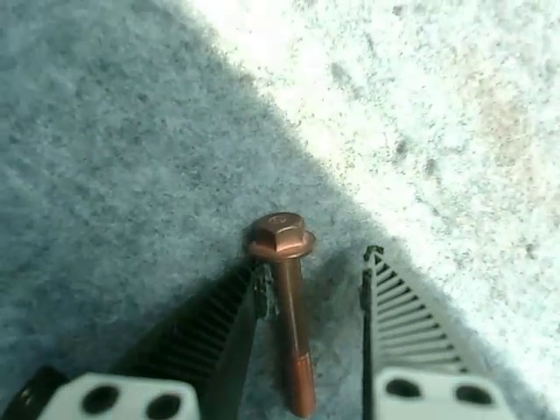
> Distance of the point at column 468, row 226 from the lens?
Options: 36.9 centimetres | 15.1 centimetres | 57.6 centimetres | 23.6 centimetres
15.1 centimetres
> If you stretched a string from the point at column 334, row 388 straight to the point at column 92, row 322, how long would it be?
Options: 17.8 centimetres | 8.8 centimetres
8.8 centimetres
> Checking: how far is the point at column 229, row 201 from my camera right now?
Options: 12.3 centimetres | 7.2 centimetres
12.3 centimetres
